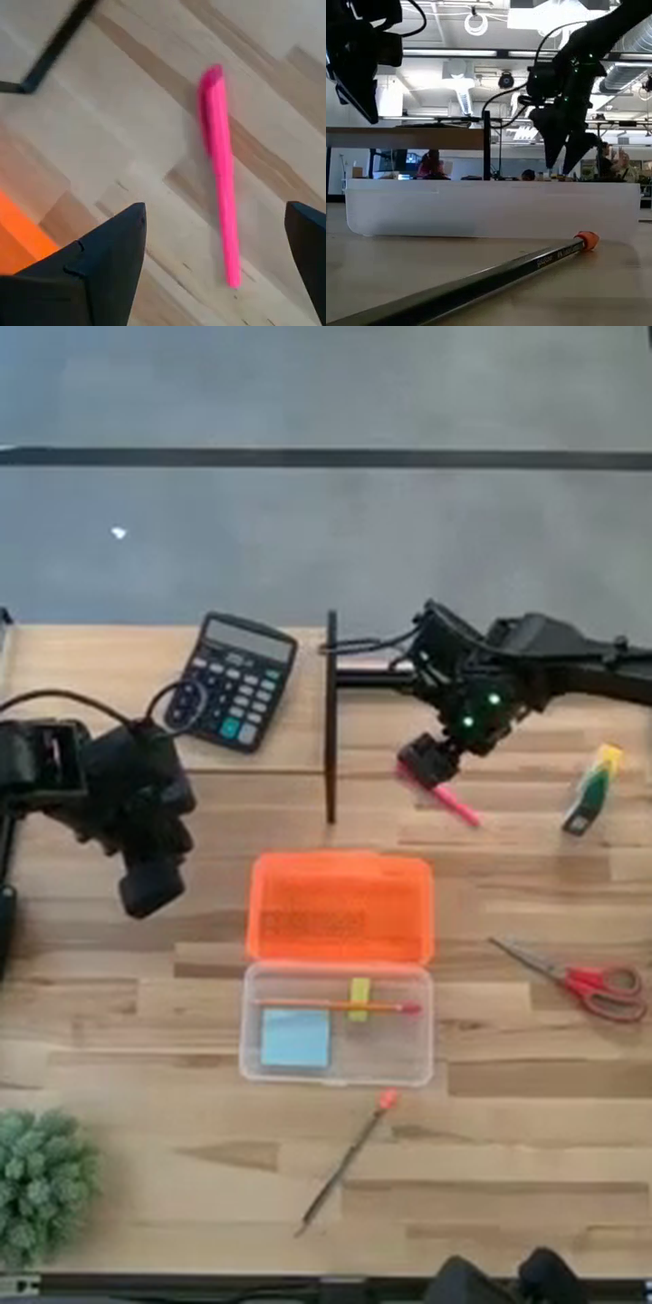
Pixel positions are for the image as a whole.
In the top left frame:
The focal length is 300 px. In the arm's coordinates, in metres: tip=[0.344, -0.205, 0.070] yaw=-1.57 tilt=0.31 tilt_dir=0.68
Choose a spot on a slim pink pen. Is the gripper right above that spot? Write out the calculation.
Slim pink pen: at (220, 172)
Going straight down, the gripper lands at: (232, 180)
Gap right in the image ≈ -0.007 m
Gap up in the image ≈ 0.005 m
Image right, in the arm's axes = (cos(yaw), sin(yaw)) = (cos(-1.57), sin(-1.57)) = (0.001, -1.000)
Image up, in the arm's axes = (-sin(yaw), cos(yaw)) = (1.000, 0.001)
Move = gap right × image right + gap up × image up = -0.007 × (0.001, -1.000) + 0.005 × (1.000, 0.001) = (0.005, 0.007) m
Target = tip + move = (0.344, -0.205) + (0.005, 0.007) = (0.349, -0.198) m
Length of the move = √(0.005² + 0.007²) = 0.009 m
Lined up (within 0.02 m)? 0.009 < 0.02, so yes
